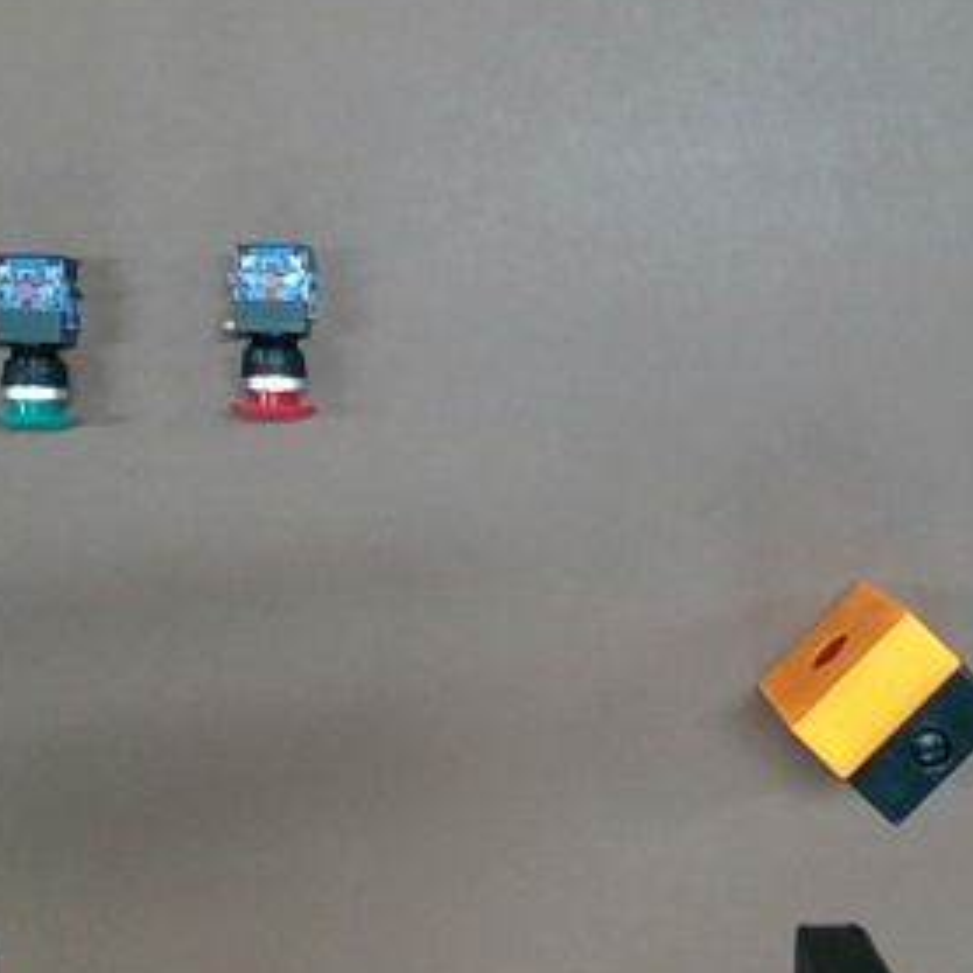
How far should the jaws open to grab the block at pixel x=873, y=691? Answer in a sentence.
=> The breadth of the block at pixel x=873, y=691 is about 3.5 inches.
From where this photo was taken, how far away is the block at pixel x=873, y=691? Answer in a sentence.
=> Seen from the camera, the block at pixel x=873, y=691 lies at a depth of 22.8 inches.
